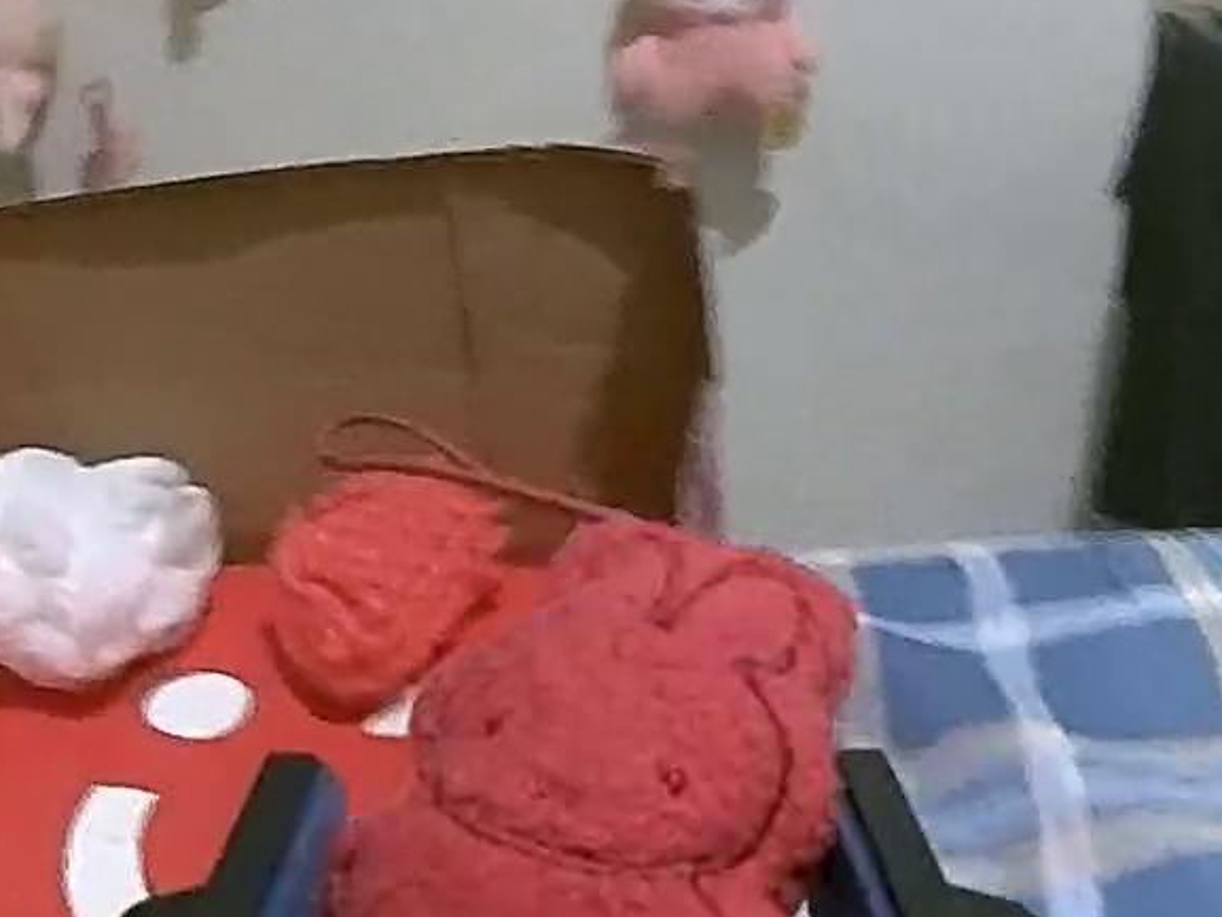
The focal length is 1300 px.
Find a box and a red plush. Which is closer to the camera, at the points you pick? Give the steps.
Box: at (229, 301), depth: about 40.1 cm
Red plush: at (589, 852), depth: about 10.1 cm
Comparison: 10.1 < 40.1
Closer to the camera: red plush
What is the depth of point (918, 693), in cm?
33.8
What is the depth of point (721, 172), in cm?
125.2
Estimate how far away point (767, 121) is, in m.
1.17
